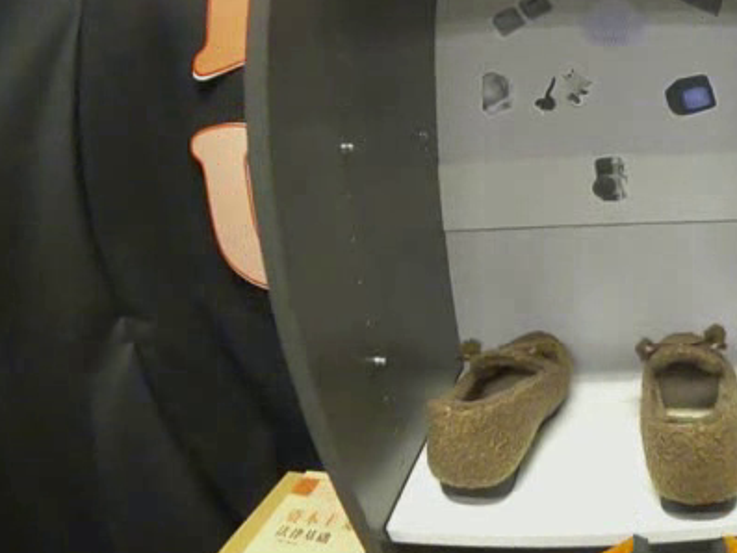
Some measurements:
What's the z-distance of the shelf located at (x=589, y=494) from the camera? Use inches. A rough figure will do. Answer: 16
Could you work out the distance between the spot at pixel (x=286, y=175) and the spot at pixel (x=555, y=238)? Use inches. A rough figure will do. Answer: 12
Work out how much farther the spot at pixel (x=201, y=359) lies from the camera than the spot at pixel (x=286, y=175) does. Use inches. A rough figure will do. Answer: 31
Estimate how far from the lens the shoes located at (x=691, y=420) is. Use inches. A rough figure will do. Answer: 13
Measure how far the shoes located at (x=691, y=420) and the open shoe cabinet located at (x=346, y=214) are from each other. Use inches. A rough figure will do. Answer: 11
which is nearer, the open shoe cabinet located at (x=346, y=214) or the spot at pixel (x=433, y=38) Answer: open shoe cabinet located at (x=346, y=214)
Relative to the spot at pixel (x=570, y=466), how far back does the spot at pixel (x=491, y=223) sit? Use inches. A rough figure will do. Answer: 6
